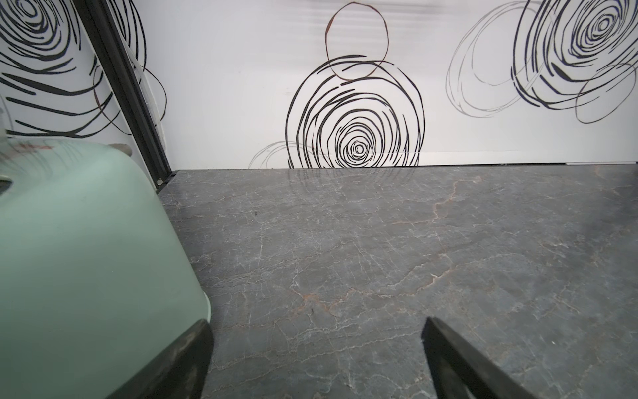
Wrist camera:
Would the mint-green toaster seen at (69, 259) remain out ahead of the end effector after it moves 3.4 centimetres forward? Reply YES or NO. NO
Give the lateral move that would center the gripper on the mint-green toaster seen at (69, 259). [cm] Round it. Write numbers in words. Left eleven centimetres
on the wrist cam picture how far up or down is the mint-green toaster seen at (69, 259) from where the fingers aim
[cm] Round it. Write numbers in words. Up two centimetres
